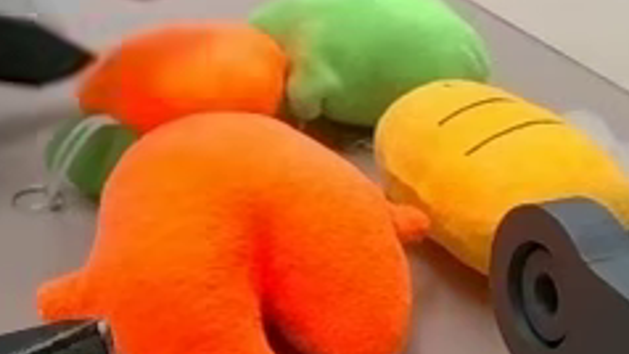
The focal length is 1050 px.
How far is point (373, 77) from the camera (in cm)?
40.8
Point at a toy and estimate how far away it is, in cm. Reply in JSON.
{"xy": [183, 72], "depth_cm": 37.2}
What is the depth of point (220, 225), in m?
0.28
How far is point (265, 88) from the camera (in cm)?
39.2
